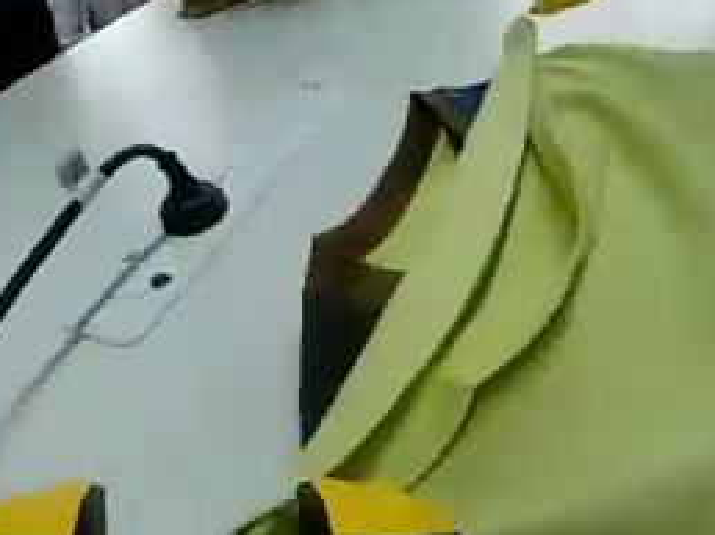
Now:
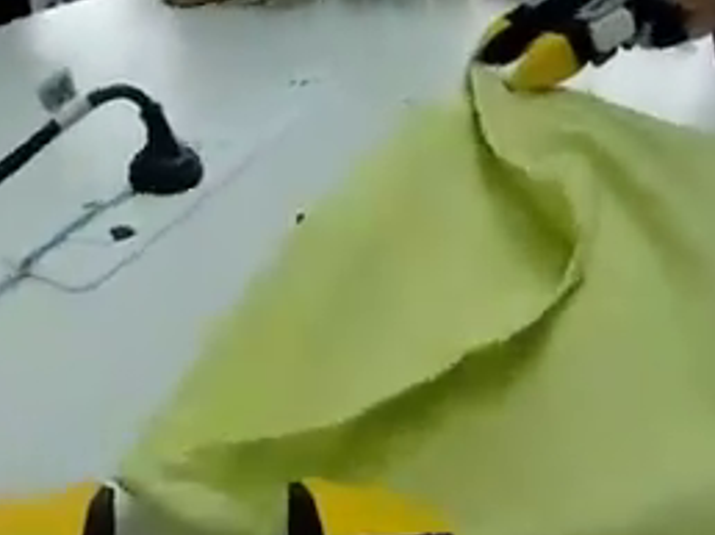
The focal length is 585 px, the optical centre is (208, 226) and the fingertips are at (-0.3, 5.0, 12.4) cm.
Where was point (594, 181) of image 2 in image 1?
[600, 139]
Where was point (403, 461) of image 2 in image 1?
[431, 466]
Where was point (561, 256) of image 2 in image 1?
[570, 225]
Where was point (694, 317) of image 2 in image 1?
[703, 267]
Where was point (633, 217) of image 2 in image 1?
[639, 169]
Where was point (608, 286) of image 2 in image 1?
[613, 243]
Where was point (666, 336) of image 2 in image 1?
[674, 282]
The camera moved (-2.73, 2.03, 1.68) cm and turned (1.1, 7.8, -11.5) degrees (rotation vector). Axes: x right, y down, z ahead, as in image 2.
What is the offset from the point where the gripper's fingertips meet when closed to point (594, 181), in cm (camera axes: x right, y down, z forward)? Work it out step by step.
Match in image 1: (600, 139)
Lens distortion: large, but it mostly cancels out here
Without the rotation = (600, 139) rotated by (-1.1, -7.8, 11.5) degrees = (501, 223)
Parallax in x = 501 - 594 = -93 px
Pixels from centre = 501 - 208 = 293 px
Depth = (focal length * move right - pixels from centre * move ahead) / parallax = (585 * (-2.73) - 293 * 1.68) / (-93) = (-1597.05 - 492.24) / (-93) = -2089.29 / (-93) = 22.5 cm
Right of the camera: about 17.7 cm
Down from the camera: about -2.1 cm
From the fingertips = (right, down, depth) - fingertips = (17.7, -2.1, 22.5) - (-0.3, 5.0, 12.4) = (18.0, -7.1, 10.1) cm
Is that point where the fingertips would close? no
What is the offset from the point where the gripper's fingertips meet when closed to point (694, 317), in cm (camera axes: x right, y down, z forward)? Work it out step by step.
Match in image 1: (703, 267)
Lens distortion: too large to triangulate
Depth: about 15.2 cm
Right of the camera: about 17.2 cm
Down from the camera: about 3.2 cm
From the fingertips = (right, down, depth) - fingertips = (17.2, 3.2, 15.2) - (-0.3, 5.0, 12.4) = (17.5, -1.8, 2.8) cm
Is that point where the fingertips would close? no
